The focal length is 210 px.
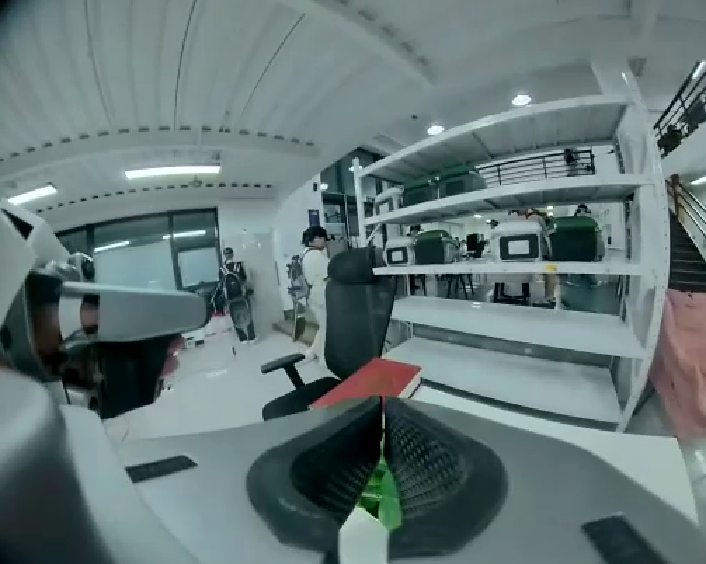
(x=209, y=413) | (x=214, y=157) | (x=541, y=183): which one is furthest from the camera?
(x=214, y=157)

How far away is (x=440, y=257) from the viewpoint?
4.814 ft

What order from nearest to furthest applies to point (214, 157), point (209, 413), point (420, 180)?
point (420, 180), point (209, 413), point (214, 157)

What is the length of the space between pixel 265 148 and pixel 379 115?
1.520 meters

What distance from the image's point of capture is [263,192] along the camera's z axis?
442.9 cm

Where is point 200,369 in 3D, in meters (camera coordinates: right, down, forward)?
(-2.184, 1.189, 2.571)

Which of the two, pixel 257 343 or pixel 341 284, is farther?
pixel 257 343

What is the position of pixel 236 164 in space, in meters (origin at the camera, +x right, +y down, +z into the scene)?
(-1.992, -1.967, 3.195)

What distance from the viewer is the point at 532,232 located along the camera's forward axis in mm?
954

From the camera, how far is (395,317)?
1739 millimetres

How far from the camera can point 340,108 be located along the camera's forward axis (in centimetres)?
216.5

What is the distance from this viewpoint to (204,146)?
2121mm

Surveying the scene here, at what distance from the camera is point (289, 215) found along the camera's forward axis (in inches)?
190.59

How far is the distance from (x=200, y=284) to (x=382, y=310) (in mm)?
4478

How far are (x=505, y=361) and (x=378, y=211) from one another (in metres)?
1.769

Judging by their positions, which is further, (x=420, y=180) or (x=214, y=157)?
(x=214, y=157)

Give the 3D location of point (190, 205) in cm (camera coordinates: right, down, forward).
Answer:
(-326.2, -153.1, 367.8)

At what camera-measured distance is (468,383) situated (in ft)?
4.454

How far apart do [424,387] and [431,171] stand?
1.853m

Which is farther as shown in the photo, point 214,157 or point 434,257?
point 214,157

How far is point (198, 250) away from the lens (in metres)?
3.965

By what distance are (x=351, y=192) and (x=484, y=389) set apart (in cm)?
606.5

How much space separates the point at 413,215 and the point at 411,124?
5901 mm
